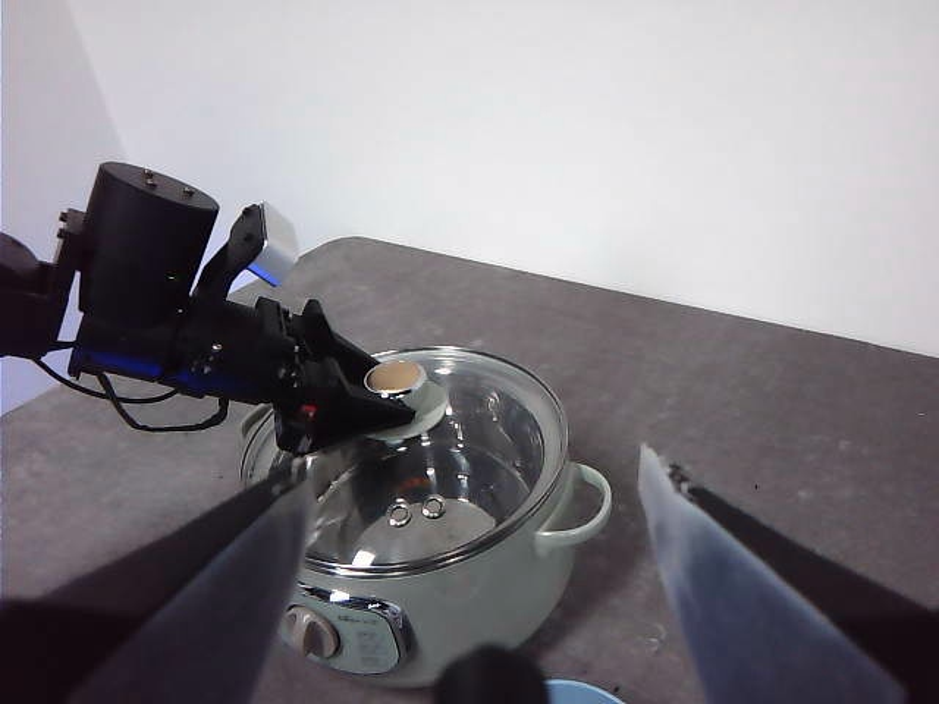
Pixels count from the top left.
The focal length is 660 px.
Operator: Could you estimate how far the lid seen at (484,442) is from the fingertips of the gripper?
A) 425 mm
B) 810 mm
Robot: A
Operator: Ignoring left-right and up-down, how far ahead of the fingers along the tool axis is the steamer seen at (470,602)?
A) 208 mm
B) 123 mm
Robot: A
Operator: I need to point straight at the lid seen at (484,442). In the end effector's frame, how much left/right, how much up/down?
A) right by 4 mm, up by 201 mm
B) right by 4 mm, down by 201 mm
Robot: B
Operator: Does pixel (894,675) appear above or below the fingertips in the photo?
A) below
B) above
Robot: A
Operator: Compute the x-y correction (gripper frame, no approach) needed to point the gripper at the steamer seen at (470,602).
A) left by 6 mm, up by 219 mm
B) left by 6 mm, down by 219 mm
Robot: B
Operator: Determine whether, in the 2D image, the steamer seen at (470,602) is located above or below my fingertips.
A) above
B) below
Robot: B
